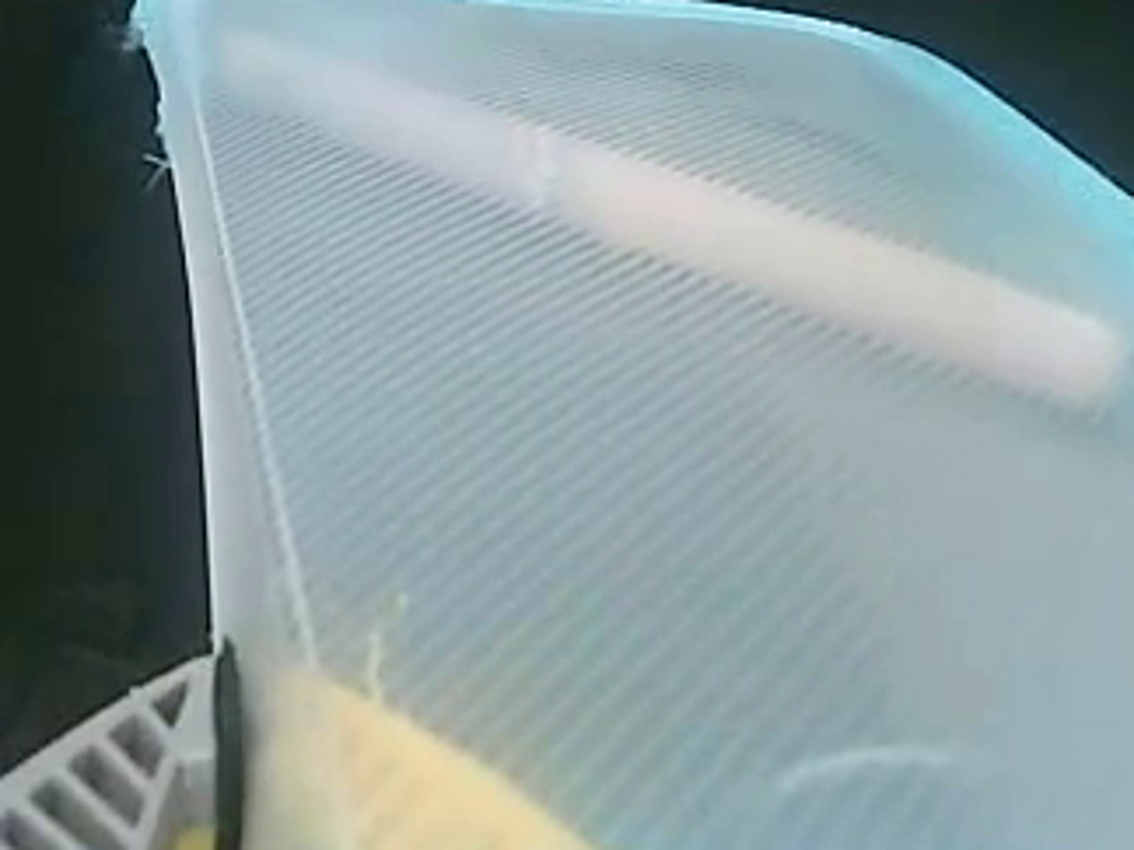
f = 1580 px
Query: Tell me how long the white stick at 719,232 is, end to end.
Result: Best guess, 15.4 centimetres.
